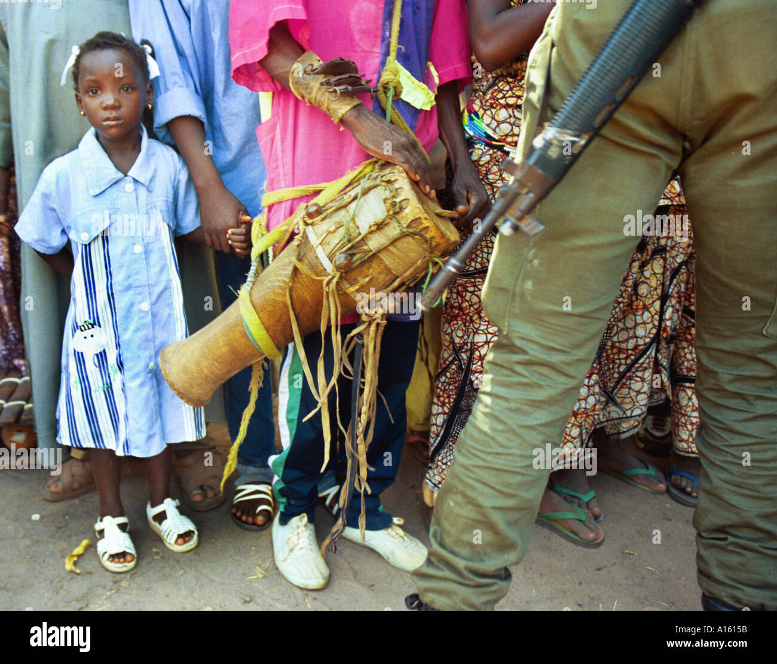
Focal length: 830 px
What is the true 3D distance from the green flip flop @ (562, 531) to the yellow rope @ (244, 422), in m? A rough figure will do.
My estimate is 0.88 metres.
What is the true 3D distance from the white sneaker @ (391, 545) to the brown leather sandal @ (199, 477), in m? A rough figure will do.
My estimate is 0.60 metres.
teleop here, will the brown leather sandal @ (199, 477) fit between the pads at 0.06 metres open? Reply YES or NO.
NO
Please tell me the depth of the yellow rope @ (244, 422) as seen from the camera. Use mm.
Close to 1947 millimetres.
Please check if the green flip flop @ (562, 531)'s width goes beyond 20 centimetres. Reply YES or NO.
NO
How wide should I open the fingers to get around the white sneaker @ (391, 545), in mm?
The white sneaker @ (391, 545): about 110 millimetres.
